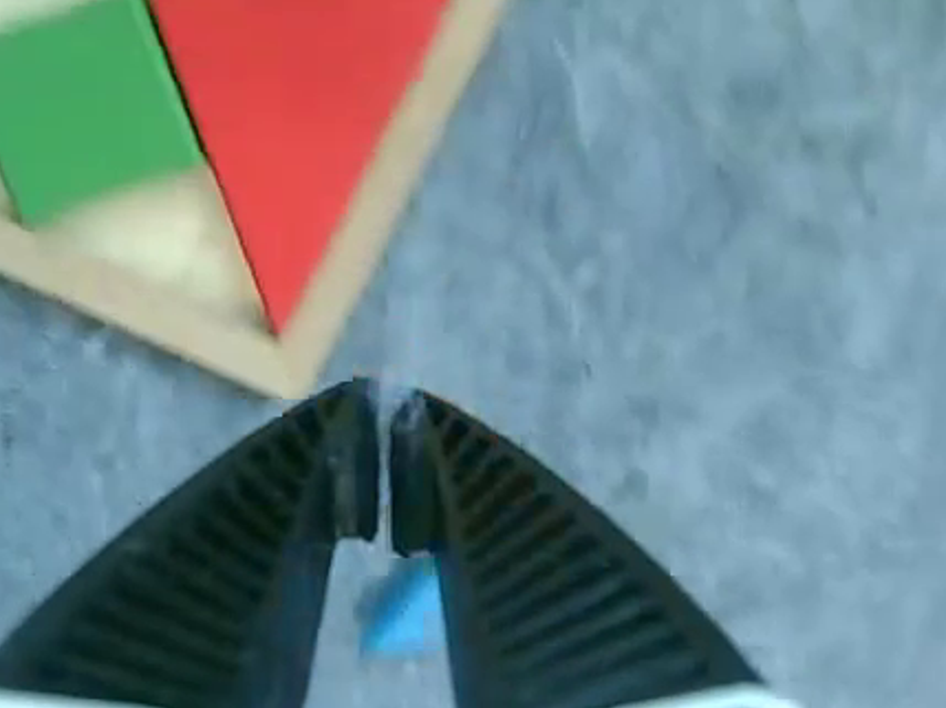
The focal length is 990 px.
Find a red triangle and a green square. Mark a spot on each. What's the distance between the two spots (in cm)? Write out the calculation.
Red triangle: at (298, 45), depth ≈ 17.6 cm
Green square: at (73, 91), depth ≈ 17.5 cm
Offset across the image ≈ 4.0 cm
Depth offset = 17.6 − 17.5 = 0.1 cm
Distance = √(offset across the image² + depth offset²) = √(4.0² + 0.1²) = 4.0 cm
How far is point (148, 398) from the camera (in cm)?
19.3
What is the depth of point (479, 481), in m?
0.11
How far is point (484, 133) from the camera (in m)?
0.19
